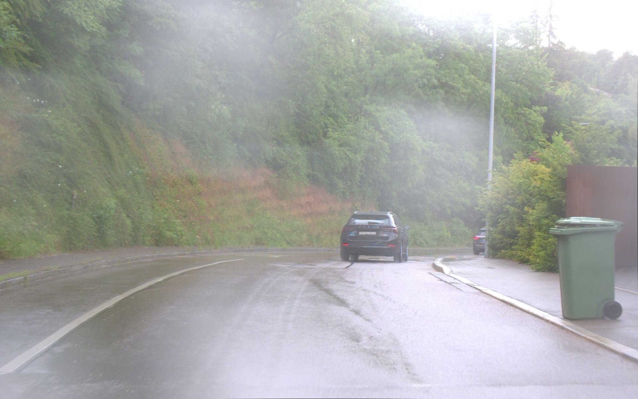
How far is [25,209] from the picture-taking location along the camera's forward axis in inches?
954

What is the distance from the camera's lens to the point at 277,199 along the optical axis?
53099mm

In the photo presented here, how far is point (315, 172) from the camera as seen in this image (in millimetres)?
59011

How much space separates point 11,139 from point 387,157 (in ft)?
146

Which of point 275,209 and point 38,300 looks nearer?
point 38,300

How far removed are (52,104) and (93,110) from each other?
3.46 meters

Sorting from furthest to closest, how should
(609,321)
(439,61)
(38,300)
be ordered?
1. (439,61)
2. (38,300)
3. (609,321)

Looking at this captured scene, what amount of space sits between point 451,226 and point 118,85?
43.6 metres

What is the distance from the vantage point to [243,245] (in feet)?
129

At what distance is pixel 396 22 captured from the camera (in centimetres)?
6809

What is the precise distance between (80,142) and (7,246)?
6.78 m

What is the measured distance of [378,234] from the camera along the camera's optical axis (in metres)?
31.5

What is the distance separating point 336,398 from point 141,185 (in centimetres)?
2779

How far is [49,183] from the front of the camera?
26503 mm

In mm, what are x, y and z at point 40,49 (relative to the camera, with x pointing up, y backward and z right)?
(3243, -25503, -6194)

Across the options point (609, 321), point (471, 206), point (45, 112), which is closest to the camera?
point (609, 321)

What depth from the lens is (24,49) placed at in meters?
25.6

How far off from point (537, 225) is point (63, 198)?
11.2 m

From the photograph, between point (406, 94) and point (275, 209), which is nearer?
point (275, 209)

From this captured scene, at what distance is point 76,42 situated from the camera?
106 ft

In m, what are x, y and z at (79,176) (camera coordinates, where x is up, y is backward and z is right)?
(0.49, -28.54, -5.95)

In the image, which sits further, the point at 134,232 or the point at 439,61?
the point at 439,61

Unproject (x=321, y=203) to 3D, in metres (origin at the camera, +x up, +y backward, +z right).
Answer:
(-0.42, -58.64, 0.25)
